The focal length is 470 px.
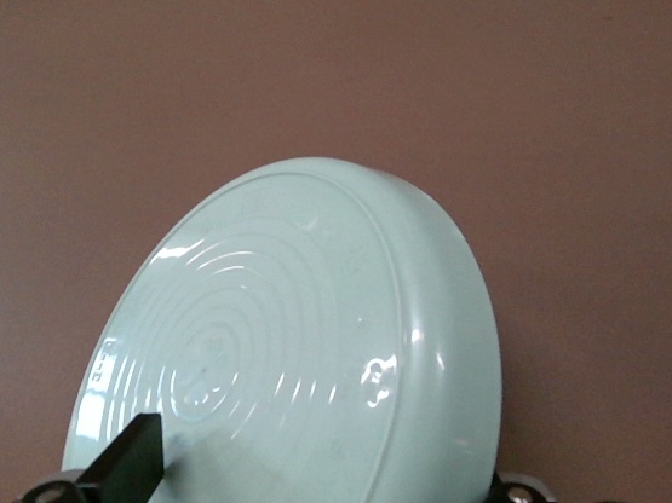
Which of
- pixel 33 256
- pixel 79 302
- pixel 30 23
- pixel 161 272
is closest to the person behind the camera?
pixel 161 272

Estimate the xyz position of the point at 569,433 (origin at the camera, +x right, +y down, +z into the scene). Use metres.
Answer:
(0.108, 0.084, 0.216)

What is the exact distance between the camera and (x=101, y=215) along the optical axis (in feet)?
0.956

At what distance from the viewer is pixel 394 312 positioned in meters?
0.117

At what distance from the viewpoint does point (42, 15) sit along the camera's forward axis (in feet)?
1.510

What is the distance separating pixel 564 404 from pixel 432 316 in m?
0.150

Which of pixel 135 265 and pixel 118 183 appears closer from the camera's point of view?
pixel 135 265

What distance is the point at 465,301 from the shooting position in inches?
4.67

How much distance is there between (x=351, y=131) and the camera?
0.294 metres

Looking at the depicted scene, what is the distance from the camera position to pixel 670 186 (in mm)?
247

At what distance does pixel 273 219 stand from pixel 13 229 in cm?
23.5

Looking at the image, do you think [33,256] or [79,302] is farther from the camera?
[33,256]

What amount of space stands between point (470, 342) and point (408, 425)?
0.083ft

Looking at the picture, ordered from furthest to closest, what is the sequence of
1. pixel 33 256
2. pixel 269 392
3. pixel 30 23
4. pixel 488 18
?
pixel 30 23 > pixel 488 18 > pixel 33 256 > pixel 269 392

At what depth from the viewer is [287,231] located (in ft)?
0.507

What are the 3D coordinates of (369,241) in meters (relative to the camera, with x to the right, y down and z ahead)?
(0.009, -0.003, 0.131)

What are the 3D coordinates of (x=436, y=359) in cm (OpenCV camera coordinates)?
(2.3, 2.5, 10.9)

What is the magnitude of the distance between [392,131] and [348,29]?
10.9 cm

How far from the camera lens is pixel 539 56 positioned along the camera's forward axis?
0.962 feet

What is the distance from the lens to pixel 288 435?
124mm

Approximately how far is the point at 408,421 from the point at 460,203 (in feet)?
0.600

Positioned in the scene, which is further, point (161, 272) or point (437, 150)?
point (437, 150)

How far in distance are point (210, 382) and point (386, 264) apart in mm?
71
